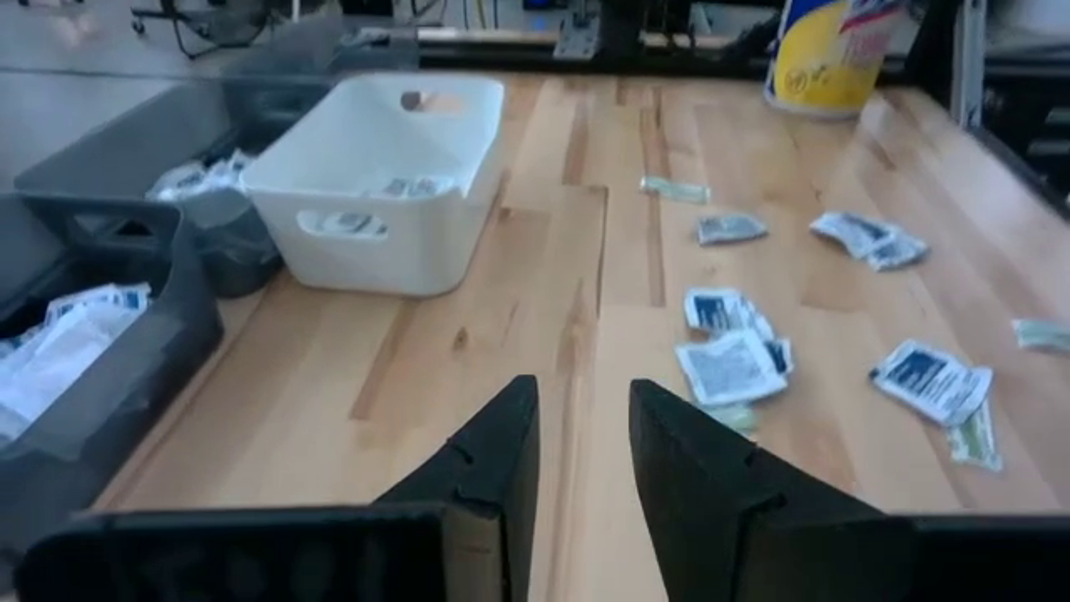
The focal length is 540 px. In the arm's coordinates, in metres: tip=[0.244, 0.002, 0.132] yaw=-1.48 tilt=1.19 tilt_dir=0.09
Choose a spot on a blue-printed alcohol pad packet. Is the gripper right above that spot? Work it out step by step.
Blue-printed alcohol pad packet: pixel (923, 377)
Spot straight below the gripper: below the picture
Error right in the picture ≈ 0.215 m
Error up in the picture ≈ 0.141 m
Picture right, in the arm's axes = (cos(yaw), sin(yaw)) = (cos(-1.48), sin(-1.48)) = (0.091, -0.996)
Picture up, in the arm's axes = (-sin(yaw), cos(yaw)) = (0.996, 0.091)
Move = error right * picture right + error up * picture up = 0.215 * (0.091, -0.996) + 0.141 * (0.996, 0.091) = (0.160, -0.201) m
Goal = tip + move = (0.244, 0.002) + (0.160, -0.201) = (0.404, -0.199) m
Length of the move = sqrt(0.160^2 + (-0.201)^2) = 0.257 m
Lined up (within 0.02 m)? 0.257 >= 0.02, so no
